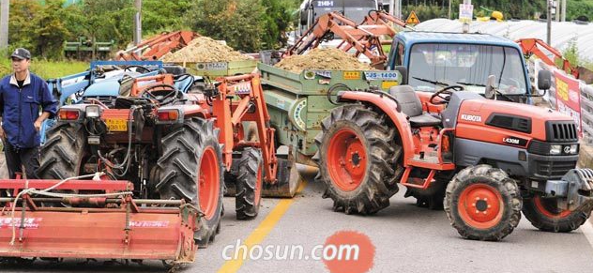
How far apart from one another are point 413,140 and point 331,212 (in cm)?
148

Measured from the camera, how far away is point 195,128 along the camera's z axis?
10.7 meters

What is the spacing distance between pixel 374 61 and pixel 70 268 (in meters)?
11.1

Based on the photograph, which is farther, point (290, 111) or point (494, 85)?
point (290, 111)

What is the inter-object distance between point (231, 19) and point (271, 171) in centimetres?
2607

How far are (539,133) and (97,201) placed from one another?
4.87 m

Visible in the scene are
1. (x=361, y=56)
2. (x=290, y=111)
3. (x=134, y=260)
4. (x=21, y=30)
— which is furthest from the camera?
(x=21, y=30)

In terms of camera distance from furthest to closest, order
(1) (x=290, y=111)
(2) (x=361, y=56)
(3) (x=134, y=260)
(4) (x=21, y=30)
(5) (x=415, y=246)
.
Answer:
(4) (x=21, y=30), (2) (x=361, y=56), (1) (x=290, y=111), (5) (x=415, y=246), (3) (x=134, y=260)

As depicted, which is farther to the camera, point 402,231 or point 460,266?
point 402,231

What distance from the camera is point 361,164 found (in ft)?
45.9

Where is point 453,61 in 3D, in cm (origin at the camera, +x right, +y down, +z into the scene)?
(216, -103, 1553)

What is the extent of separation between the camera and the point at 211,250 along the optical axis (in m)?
10.9

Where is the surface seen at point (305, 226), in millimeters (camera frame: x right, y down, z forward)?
(100, 1009, 12676)

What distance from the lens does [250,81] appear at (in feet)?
44.4

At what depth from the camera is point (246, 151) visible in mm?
13283

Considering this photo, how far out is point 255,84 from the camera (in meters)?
13.6

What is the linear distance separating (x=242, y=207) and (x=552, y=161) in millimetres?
3488

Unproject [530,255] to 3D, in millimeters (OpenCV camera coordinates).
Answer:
(2319, 1180, 11205)

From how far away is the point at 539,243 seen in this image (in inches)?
472

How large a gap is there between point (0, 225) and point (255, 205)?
401cm

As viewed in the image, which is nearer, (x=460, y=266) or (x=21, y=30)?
(x=460, y=266)

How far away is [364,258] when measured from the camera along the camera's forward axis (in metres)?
10.8

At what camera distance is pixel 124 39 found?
139 feet
